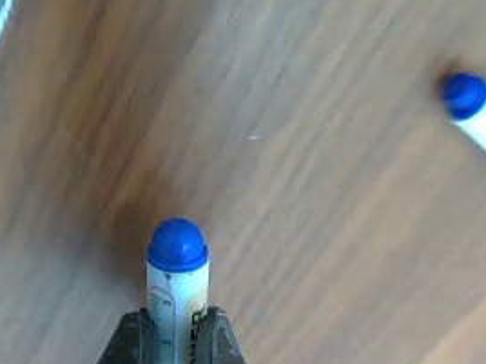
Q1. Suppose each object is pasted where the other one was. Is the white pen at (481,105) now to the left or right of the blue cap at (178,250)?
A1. Left

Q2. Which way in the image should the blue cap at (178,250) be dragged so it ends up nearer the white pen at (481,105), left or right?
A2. Right

